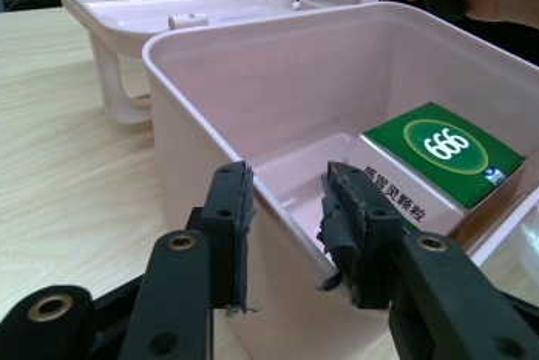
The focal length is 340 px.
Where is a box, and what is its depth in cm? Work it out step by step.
Pixel: (436, 163)
Opposite edges: (371, 129), (487, 206)
Size in the image = sqrt((487 - 371)^2 + (206 - 129)^2) = 139 px
Actual size ≈ 8.0 cm
Depth = focal length * actual size / size in the image = 340 * 8.0 / 139 = 19.6 cm
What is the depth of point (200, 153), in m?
0.126
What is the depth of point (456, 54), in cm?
24.0
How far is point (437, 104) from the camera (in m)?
0.262
